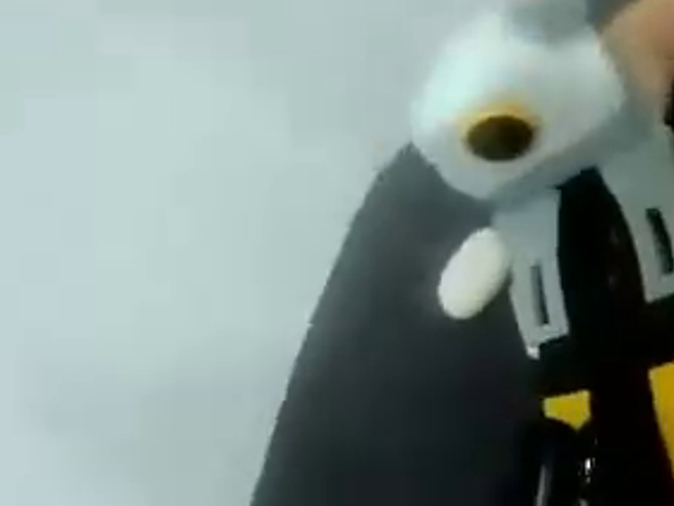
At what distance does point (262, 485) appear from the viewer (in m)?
0.562

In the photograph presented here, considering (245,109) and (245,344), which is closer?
(245,344)

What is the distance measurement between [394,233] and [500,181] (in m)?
0.392

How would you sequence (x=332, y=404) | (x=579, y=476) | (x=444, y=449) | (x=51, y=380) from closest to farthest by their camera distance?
1. (x=579, y=476)
2. (x=444, y=449)
3. (x=332, y=404)
4. (x=51, y=380)

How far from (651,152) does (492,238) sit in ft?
0.495

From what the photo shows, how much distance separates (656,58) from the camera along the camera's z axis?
0.629 ft

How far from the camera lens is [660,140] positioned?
154mm

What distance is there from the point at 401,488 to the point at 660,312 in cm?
20.7

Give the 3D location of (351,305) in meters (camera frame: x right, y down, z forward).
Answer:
(0.016, 0.060, 0.580)

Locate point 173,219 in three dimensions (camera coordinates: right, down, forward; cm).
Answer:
(-23.1, -4.9, 68.9)

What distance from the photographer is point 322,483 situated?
403 millimetres

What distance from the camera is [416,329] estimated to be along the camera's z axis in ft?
1.281

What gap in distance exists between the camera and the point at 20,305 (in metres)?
0.564

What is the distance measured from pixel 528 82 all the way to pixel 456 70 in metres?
0.025

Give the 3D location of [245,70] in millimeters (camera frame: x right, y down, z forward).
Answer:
(-155, -287, 767)

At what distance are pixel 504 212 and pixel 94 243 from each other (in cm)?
58.2

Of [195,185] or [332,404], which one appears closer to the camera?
[332,404]

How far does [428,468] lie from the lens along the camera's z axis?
275 mm

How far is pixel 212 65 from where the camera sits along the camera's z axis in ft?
2.547

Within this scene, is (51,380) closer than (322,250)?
Yes

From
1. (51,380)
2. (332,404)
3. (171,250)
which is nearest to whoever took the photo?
(332,404)

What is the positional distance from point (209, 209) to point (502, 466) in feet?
1.923

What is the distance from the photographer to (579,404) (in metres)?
0.158
